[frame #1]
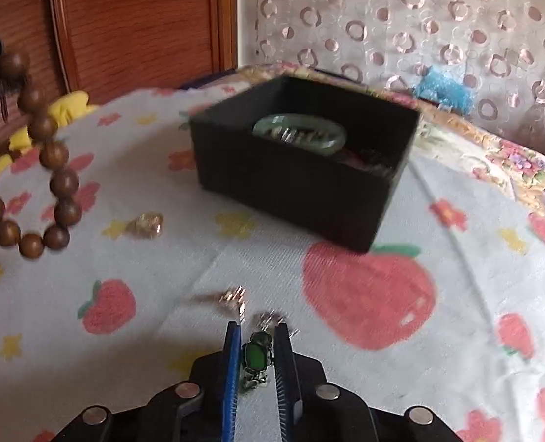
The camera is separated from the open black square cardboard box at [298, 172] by 16.2 centimeters.
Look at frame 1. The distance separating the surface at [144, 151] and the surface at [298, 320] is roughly 21.2 centimeters.
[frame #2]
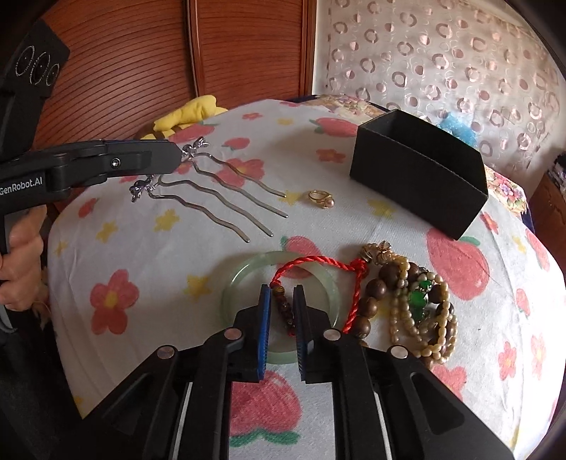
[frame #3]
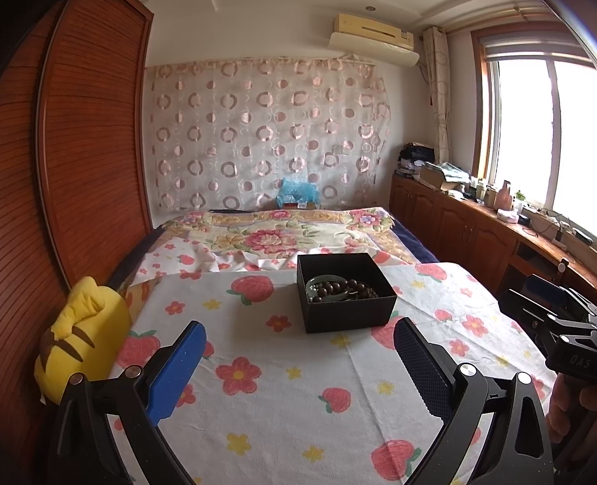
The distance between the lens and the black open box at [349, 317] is 30.2 centimeters.
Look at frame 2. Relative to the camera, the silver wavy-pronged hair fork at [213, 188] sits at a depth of 19.9 centimeters.
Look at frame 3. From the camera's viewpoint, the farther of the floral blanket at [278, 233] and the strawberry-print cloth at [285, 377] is the floral blanket.
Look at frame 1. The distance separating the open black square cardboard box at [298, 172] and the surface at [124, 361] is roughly 13.1 centimeters.
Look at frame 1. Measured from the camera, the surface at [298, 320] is 14.2 centimeters away.
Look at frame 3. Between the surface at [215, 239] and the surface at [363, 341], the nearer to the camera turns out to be the surface at [363, 341].
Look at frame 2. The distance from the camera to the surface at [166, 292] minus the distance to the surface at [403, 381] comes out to 8.2 centimeters.
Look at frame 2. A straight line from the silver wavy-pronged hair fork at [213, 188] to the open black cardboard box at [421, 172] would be 18.8 centimeters long.
